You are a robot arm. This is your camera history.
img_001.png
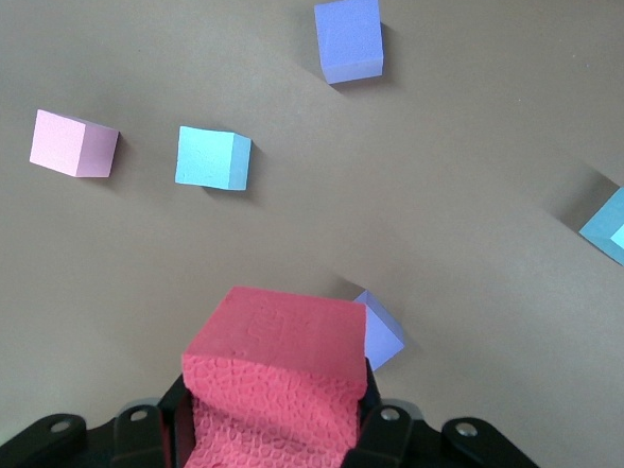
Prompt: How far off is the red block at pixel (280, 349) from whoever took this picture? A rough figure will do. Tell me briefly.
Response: 14 cm, roughly.

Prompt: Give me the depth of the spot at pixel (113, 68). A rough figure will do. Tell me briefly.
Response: I'd say 49 cm.

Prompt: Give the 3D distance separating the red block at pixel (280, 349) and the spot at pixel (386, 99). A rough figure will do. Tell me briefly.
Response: Best guess: 37 cm.

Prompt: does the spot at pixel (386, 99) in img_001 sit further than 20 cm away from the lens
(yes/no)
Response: yes

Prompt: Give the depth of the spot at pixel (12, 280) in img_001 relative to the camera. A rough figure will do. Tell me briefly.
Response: 54 cm from the camera.

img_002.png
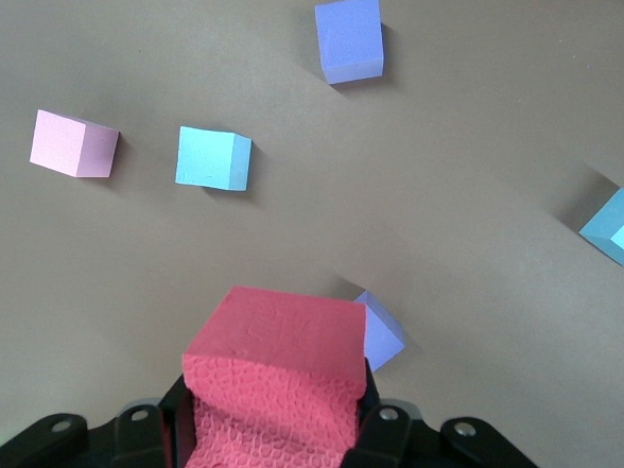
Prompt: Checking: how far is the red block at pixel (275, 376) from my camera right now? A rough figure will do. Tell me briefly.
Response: Estimated at 13 cm.

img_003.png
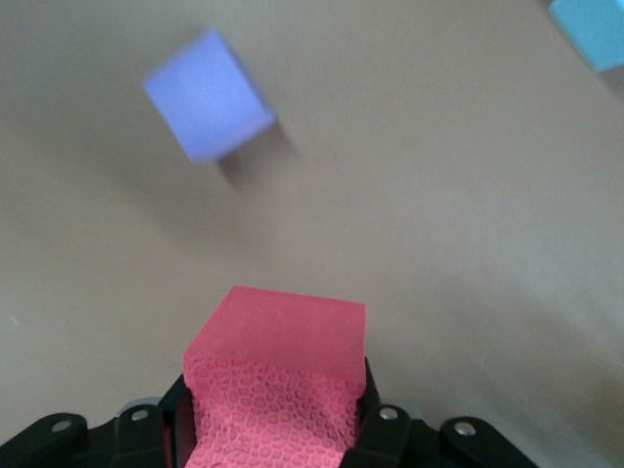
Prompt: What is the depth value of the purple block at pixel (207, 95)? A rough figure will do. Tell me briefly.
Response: The purple block at pixel (207, 95) sits about 27 cm away.

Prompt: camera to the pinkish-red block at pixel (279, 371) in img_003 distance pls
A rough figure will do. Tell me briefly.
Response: About 13 cm from the camera.

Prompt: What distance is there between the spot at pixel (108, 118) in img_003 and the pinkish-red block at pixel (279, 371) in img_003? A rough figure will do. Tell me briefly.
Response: 29 cm

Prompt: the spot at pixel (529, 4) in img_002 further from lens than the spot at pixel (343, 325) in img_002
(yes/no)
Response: yes

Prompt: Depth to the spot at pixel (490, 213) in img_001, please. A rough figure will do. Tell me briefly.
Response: Close to 45 cm.

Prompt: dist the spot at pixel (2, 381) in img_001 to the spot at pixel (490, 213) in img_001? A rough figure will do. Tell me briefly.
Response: Somewhere around 68 cm.

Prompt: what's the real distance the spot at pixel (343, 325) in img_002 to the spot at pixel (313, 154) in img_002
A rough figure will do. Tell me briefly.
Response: Around 33 cm.

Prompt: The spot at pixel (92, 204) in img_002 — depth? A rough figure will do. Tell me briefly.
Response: Depth: 51 cm.

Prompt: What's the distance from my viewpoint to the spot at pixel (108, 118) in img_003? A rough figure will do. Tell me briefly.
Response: Close to 33 cm.

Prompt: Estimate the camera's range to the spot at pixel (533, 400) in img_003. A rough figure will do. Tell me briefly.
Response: I'd say 36 cm.

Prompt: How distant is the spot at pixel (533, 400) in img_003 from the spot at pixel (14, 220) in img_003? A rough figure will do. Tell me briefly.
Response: Looks like 49 cm.

